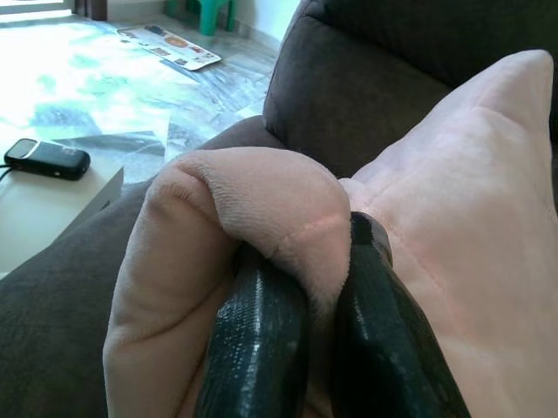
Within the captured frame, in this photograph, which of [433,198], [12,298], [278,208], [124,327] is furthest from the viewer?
[12,298]

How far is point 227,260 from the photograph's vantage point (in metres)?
0.085

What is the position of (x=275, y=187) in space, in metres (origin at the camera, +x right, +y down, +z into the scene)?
(-0.001, -0.003, 0.067)

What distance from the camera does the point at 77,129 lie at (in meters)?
1.299

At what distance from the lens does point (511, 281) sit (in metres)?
0.115

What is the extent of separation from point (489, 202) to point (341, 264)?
10.0 cm

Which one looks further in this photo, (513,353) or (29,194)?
(29,194)

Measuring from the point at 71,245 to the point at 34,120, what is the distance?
123.0cm

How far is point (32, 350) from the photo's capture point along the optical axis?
0.225 m

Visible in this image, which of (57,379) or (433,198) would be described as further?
(57,379)

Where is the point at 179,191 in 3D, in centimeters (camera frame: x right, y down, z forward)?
(-2.1, -0.3, 7.4)

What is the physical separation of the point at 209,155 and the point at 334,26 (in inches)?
20.08

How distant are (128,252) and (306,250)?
49mm

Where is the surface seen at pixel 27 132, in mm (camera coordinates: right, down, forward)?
(-870, -248, 1205)

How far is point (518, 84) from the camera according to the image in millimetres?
265

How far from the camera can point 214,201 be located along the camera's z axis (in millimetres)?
72

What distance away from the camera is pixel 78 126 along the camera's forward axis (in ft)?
4.313

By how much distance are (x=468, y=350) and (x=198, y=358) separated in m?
0.071

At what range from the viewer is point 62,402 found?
0.211 meters

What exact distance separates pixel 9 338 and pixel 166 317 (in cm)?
21.2

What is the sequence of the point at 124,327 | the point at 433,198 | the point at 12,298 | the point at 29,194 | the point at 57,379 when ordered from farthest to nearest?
the point at 29,194 > the point at 12,298 > the point at 57,379 > the point at 433,198 > the point at 124,327

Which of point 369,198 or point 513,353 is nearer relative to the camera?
point 513,353

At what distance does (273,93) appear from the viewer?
0.570 meters
